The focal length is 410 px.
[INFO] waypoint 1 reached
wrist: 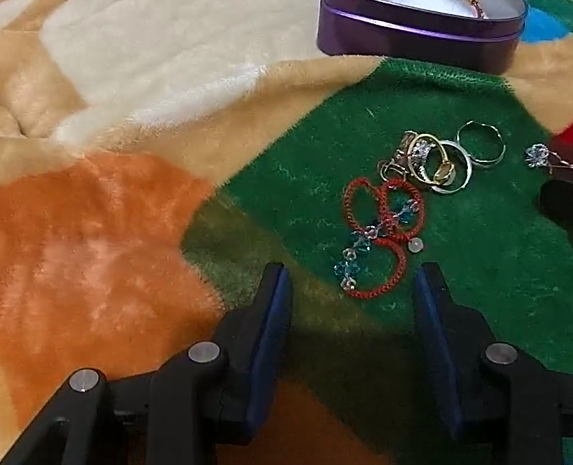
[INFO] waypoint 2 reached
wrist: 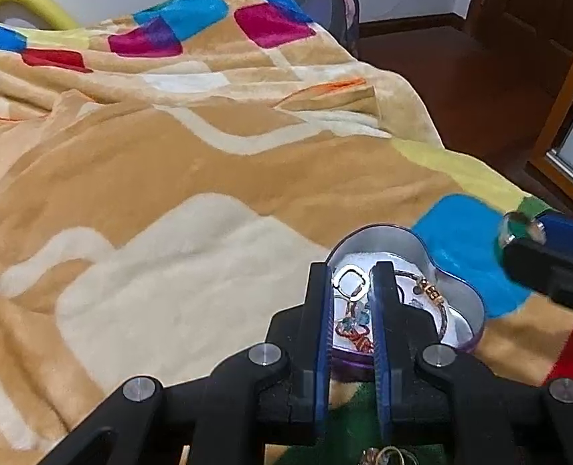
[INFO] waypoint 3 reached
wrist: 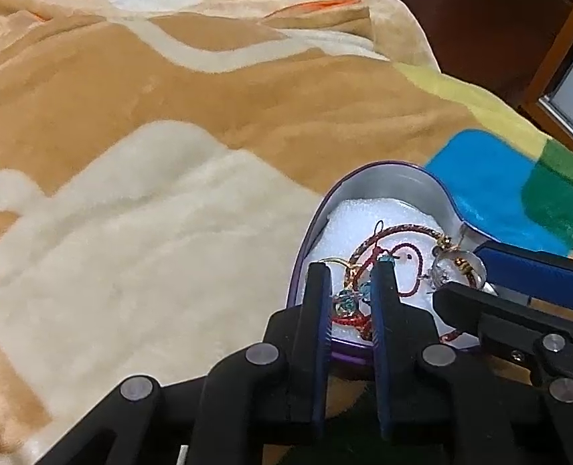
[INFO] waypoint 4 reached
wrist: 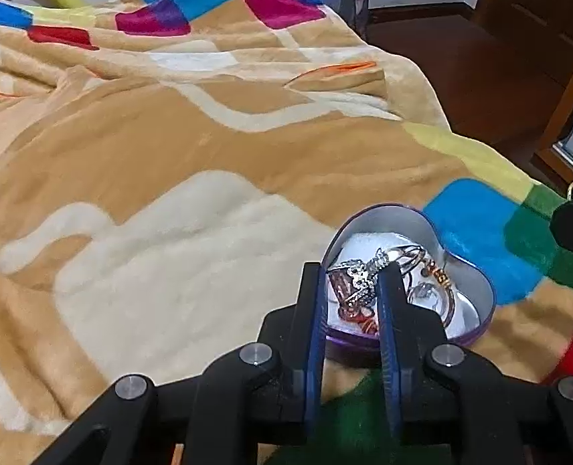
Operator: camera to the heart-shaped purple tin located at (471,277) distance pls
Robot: 21.7 cm
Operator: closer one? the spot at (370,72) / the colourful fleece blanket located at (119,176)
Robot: the colourful fleece blanket located at (119,176)
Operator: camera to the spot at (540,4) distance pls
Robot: 139.4 cm
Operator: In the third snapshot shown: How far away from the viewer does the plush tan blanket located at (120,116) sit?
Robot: 21.3 cm
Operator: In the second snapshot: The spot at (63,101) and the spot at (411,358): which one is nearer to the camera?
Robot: the spot at (411,358)
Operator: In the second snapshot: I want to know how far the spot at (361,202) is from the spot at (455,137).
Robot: 116.4 cm
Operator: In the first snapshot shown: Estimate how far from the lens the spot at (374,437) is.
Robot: 9.8 cm
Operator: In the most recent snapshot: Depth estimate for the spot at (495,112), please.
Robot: 133.2 cm
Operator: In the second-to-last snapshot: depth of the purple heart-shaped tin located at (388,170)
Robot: 19.0 cm
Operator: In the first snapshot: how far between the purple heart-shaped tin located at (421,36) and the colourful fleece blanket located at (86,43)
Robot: 16.5 cm
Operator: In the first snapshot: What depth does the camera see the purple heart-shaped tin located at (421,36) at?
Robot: 15.1 cm
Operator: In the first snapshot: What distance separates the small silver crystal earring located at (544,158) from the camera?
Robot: 14.7 cm
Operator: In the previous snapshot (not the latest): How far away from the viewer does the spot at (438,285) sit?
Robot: 16.7 cm
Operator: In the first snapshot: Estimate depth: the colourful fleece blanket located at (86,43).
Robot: 17.9 cm
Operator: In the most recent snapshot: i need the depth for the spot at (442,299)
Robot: 21.7 cm
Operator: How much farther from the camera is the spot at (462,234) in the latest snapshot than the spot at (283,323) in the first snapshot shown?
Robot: 16.6 cm
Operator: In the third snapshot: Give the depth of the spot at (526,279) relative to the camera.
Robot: 13.6 cm
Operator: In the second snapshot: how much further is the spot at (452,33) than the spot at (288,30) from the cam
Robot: 125.9 cm
